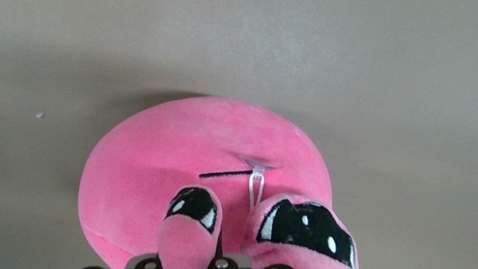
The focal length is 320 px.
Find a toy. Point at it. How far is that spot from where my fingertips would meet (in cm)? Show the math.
Where the fingertips would meet: pixel (193, 239), depth ≈ 16.4 cm
Toy: pixel (190, 167), depth ≈ 20.0 cm
Forward = object depth - fingertip depth = 20.0 - 16.4 = 3.6 cm
Right of the fingertips ≈ -0.5 cm
Down from the fingertips ≈ -3.2 cm
Distance = √(forward² + right² + down²) = √(3.6² + (-0.5)² + (-3.2)²) = 4.8 cm
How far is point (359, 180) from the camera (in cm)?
36.3
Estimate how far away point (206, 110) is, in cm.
24.0
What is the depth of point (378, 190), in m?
0.37
